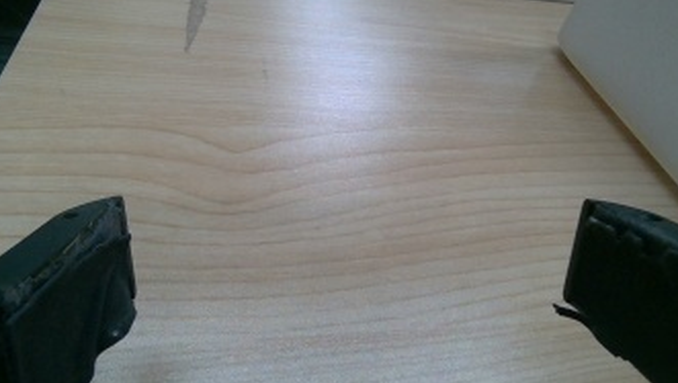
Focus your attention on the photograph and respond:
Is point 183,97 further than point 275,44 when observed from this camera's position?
No

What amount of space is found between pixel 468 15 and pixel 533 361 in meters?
0.219

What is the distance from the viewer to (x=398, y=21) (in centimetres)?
25.7

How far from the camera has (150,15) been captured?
21.2 centimetres

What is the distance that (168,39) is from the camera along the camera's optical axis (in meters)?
0.201

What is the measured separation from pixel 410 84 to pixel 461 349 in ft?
0.422

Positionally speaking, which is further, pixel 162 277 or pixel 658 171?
pixel 658 171

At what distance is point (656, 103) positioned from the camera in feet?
0.680

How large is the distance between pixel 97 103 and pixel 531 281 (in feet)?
0.546

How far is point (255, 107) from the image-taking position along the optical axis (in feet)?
0.588

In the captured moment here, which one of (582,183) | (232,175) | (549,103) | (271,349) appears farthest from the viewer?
(549,103)

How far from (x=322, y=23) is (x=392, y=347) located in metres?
0.178

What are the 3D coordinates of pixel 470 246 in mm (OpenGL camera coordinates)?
(43, -19, -152)

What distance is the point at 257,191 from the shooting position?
0.149 m

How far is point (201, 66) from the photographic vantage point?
0.192 meters

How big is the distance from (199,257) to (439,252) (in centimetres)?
7.6

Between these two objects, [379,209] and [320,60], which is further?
[320,60]

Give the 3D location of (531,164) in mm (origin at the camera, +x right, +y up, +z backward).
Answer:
(79, 11, -190)

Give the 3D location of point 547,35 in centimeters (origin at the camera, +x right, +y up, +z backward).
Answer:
(12.5, 9.4, -28.1)

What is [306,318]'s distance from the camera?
0.121m

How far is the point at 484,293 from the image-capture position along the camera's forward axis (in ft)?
0.460

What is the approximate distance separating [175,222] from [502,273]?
10.6 centimetres

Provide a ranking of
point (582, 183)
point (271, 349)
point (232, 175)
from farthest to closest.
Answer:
point (582, 183), point (232, 175), point (271, 349)
